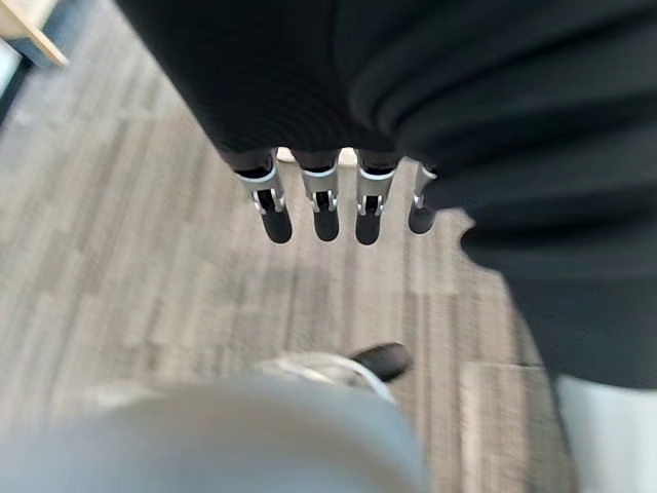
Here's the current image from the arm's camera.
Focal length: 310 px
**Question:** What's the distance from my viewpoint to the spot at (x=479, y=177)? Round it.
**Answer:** 3 inches

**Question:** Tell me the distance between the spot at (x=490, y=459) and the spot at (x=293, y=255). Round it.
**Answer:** 19 inches

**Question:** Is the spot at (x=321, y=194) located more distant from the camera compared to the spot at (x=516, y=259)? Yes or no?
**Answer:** yes

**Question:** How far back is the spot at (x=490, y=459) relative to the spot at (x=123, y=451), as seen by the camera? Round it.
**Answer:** 14 inches

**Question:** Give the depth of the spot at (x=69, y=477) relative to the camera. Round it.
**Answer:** 5 inches

